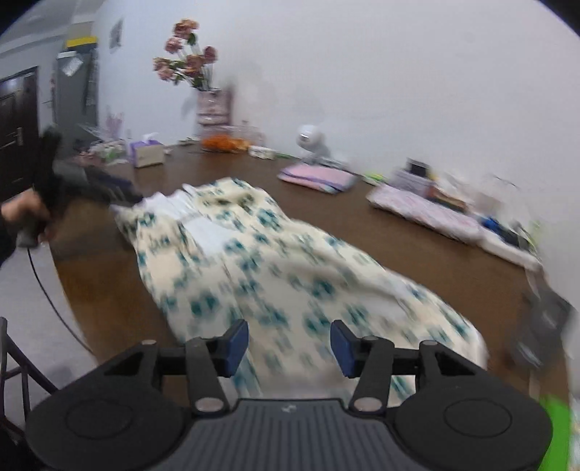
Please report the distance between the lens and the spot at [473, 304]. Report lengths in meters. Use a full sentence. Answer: The estimated depth of the spot at [473, 304] from the camera is 0.295 meters.
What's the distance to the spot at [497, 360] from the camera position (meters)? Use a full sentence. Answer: The camera sees the spot at [497, 360] at a depth of 0.220 meters.
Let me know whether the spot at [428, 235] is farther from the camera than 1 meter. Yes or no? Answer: no
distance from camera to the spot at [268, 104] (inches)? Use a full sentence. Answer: Seen from the camera, the spot at [268, 104] lies at a depth of 33.0 inches.
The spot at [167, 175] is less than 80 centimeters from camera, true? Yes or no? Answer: yes
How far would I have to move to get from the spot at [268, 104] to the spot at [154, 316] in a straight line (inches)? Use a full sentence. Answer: Taking depth into account, the spot at [268, 104] and the spot at [154, 316] are 33.6 inches apart.
